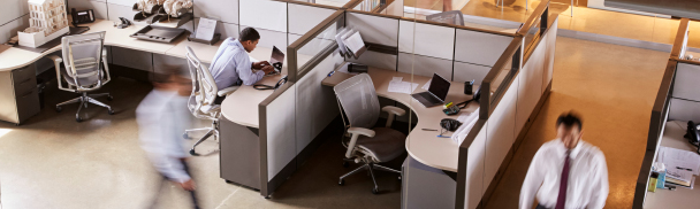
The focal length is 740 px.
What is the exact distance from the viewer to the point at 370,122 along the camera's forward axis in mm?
4862

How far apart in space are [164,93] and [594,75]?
12.4ft

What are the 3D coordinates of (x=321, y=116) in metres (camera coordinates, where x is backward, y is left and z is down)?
(-5.15, 0.20, 0.08)

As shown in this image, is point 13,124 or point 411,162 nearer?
point 411,162

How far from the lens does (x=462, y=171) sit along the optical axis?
389cm

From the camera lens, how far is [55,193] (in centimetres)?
453

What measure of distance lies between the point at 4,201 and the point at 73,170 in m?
0.55

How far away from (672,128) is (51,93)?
4677mm

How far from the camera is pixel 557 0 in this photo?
7.88 meters

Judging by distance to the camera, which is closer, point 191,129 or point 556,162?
point 556,162

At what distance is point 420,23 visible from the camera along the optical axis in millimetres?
5177

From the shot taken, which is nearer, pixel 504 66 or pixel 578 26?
pixel 504 66

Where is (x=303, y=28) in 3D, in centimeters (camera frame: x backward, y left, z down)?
(-556, 35, -58)

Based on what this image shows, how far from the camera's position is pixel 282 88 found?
4.50m

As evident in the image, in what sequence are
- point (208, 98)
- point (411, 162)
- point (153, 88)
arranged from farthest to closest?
1. point (153, 88)
2. point (208, 98)
3. point (411, 162)

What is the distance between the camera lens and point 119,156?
16.6 ft

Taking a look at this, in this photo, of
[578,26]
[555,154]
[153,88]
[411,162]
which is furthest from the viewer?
[578,26]

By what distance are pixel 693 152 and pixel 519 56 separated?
3.87 feet

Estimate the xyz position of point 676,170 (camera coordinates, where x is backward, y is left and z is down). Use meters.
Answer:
(-3.96, -1.76, 0.36)

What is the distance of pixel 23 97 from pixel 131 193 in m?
1.49

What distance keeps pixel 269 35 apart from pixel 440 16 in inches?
53.7

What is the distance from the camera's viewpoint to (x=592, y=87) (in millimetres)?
6395

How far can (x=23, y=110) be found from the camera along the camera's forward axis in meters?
5.50
